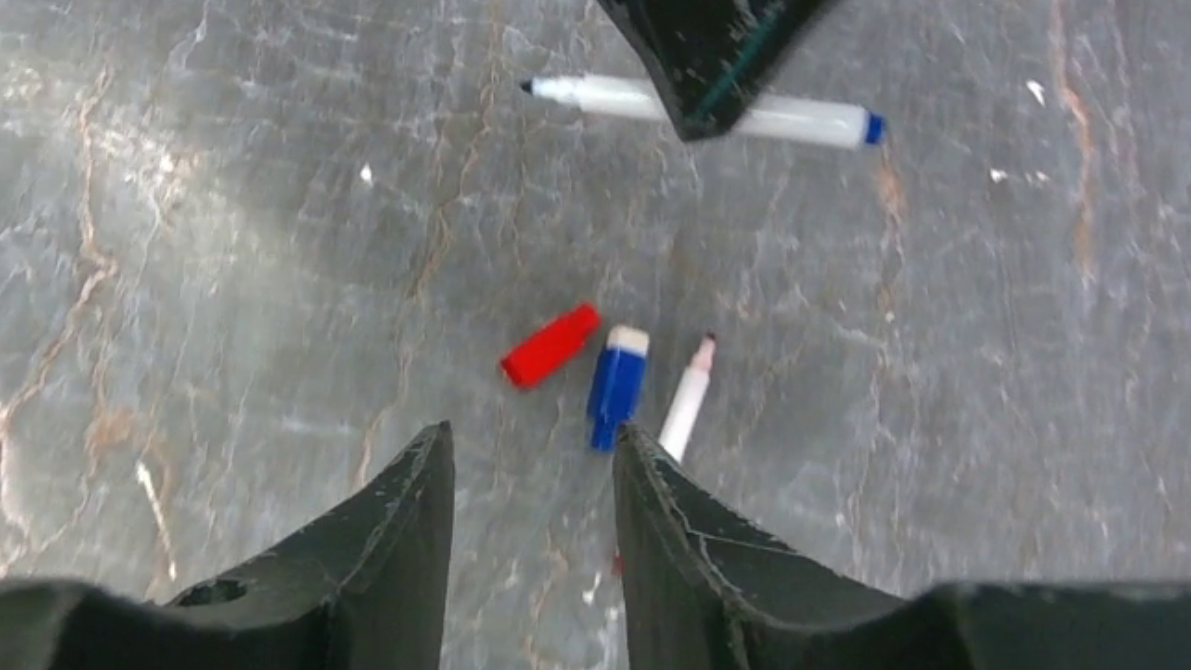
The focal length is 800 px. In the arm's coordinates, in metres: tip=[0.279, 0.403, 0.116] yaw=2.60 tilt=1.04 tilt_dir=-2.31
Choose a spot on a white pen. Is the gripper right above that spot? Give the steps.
White pen: pixel (804, 121)
Going straight down, the gripper lands at: (424, 441)
Offset right in the picture ≈ 0.068 m
Offset up in the picture ≈ 0.073 m
Picture right, in the arm's axes = (cos(yaw), sin(yaw)) = (cos(2.60), sin(2.60)) = (-0.857, 0.516)
Picture up, in the arm's axes = (-sin(yaw), cos(yaw)) = (-0.516, -0.857)
Move = offset right × picture right + offset up × picture up = 0.068 × (-0.857, 0.516) + 0.073 × (-0.516, -0.857) = (-0.096, -0.027) m
Target = tip + move = (0.279, 0.403) + (-0.096, -0.027) = (0.183, 0.376) m
Distance to move = √((-0.096)² + (-0.027)²) = 0.100 m
Lined up (within 0.02 m)? 0.100 ≥ 0.02, so no
